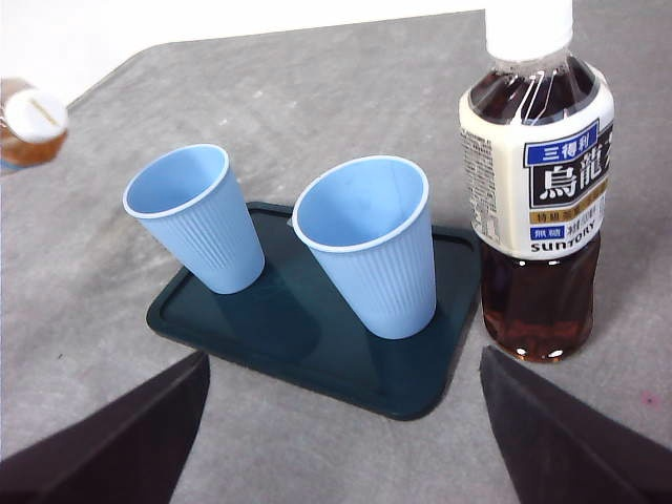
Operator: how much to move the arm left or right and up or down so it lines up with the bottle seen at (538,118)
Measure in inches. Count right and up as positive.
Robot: (2.9, 2.1)
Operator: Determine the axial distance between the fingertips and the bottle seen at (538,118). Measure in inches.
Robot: 3.2
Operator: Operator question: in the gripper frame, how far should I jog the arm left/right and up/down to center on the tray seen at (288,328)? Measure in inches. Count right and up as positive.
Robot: (-1.7, -4.5)
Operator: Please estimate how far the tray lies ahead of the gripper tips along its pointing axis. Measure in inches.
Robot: 8.3
